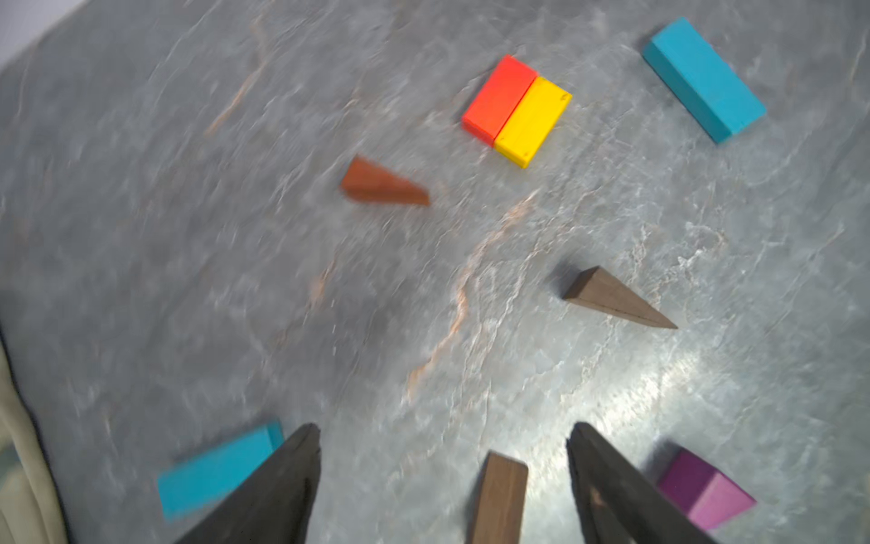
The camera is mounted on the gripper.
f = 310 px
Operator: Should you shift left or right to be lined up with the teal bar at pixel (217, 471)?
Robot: Left
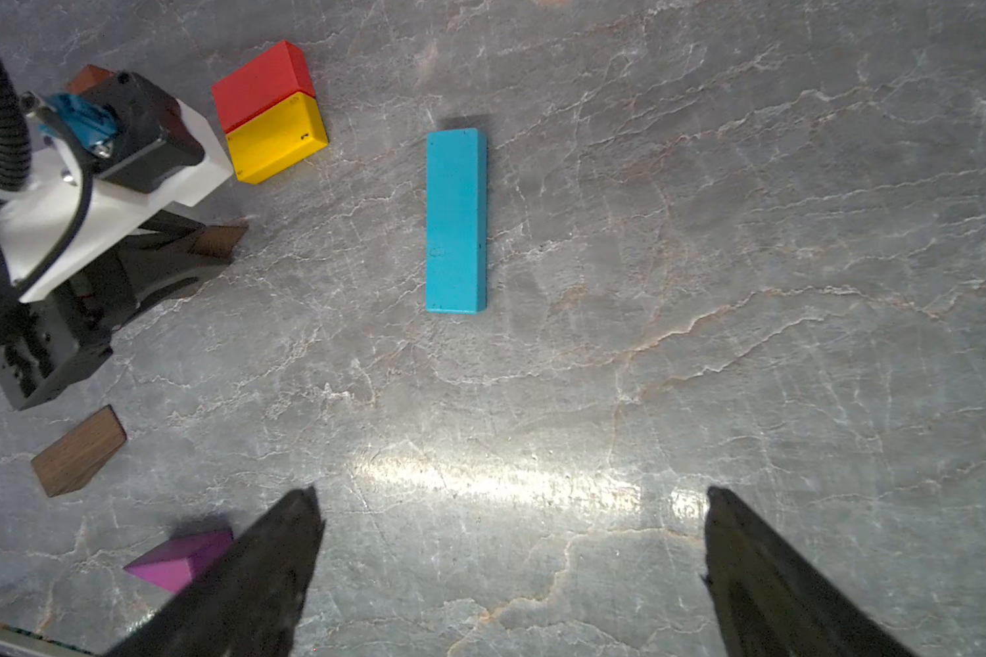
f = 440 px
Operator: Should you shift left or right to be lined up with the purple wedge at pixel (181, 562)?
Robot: Left
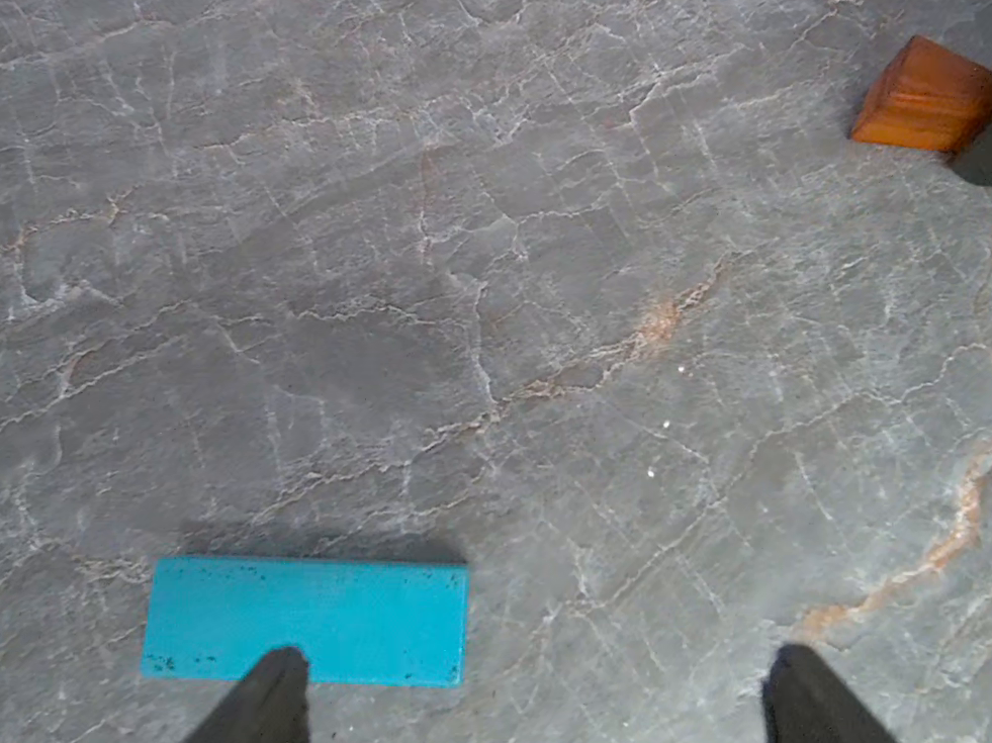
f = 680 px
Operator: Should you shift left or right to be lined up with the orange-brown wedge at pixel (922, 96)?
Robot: Right
